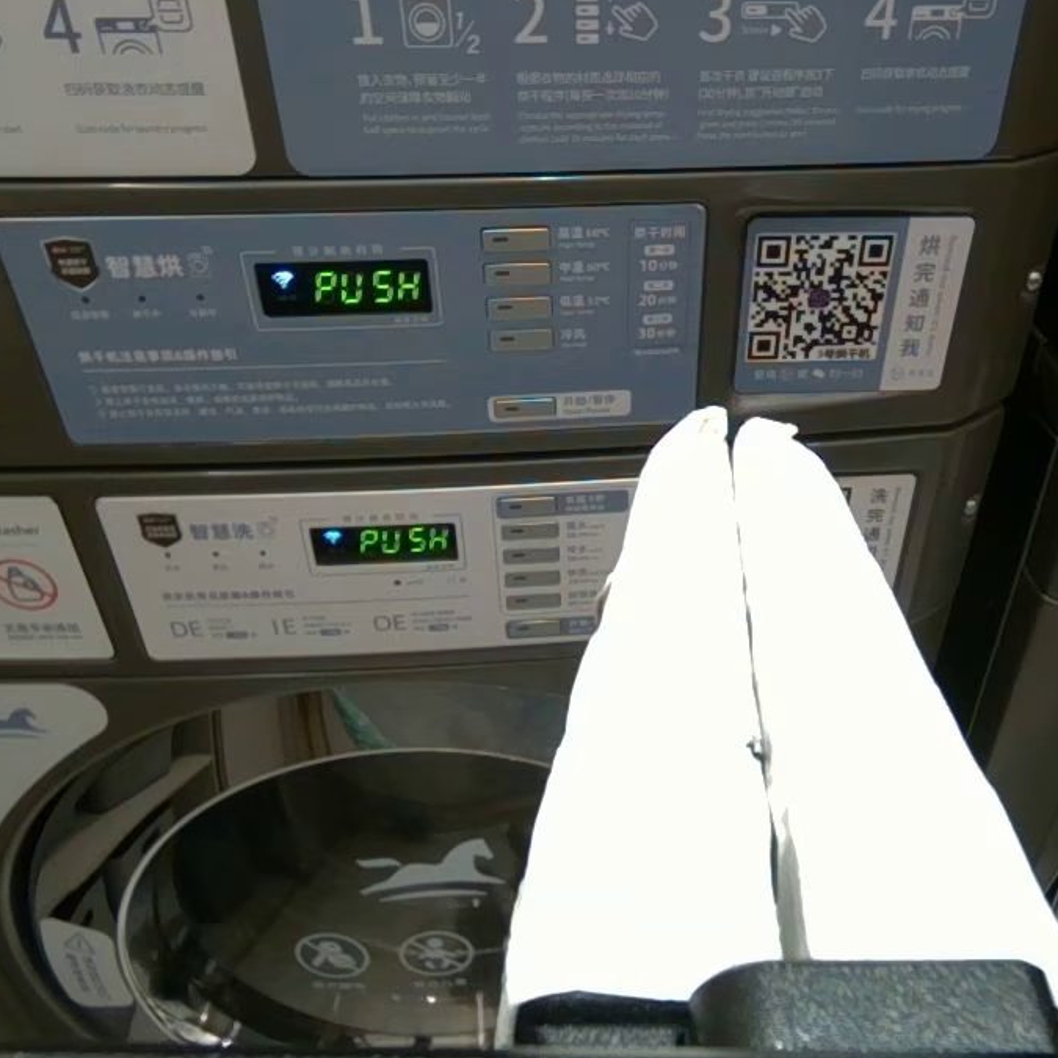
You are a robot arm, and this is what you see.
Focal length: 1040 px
At its longest, the control panel near (353, 322) measures roughly 281 mm.
The estimated depth of the washer door near (369, 884) from the camera is 707 mm.
In the real scene, the washer door near (369, 884) and the control panel near (353, 322) are separated by 434 mm, point to point.
